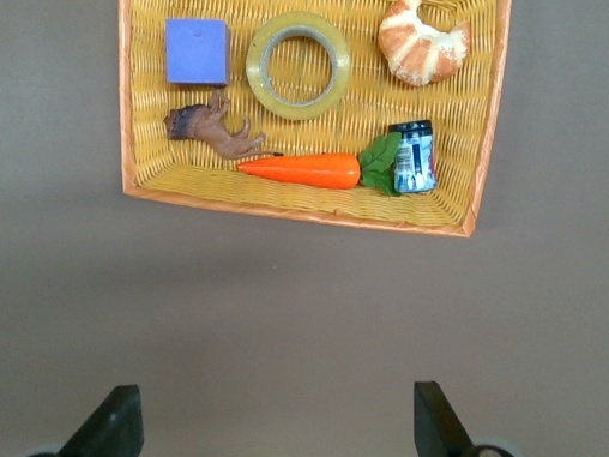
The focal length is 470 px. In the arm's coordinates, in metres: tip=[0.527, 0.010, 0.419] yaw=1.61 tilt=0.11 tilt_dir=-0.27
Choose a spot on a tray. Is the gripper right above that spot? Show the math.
Tray: at (307, 210)
Going straight down, the gripper lands at: (307, 203)
Offset right in the picture ≈ 0.001 m
Offset up in the picture ≈ -0.007 m
Picture right, in the arm's axes = (cos(yaw), sin(yaw)) = (cos(1.61), sin(1.61)) = (-0.039, 0.999)
Picture up, in the arm's axes = (-sin(yaw), cos(yaw)) = (-0.999, -0.039)
Move = offset right * picture right + offset up * picture up = 0.001 * (-0.039, 0.999) + (-0.007) * (-0.999, -0.039) = (0.007, 0.001) m
New position = tip + move = (0.527, 0.010) + (0.007, 0.001) = (0.534, 0.011) m
Length of the move = sqrt(0.007^2 + 0.001^2) = 0.007 m
Lined up (within 0.02 m)? 0.007 < 0.02, so yes
